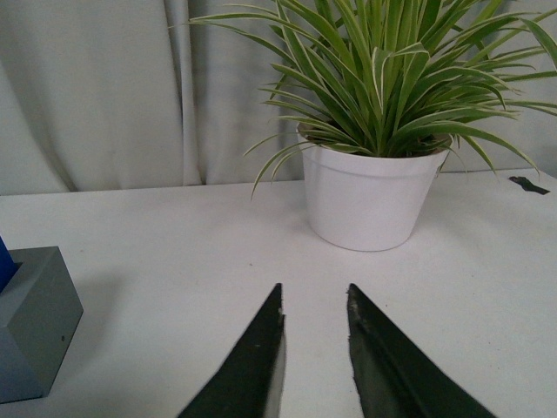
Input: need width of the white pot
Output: ~0.139m
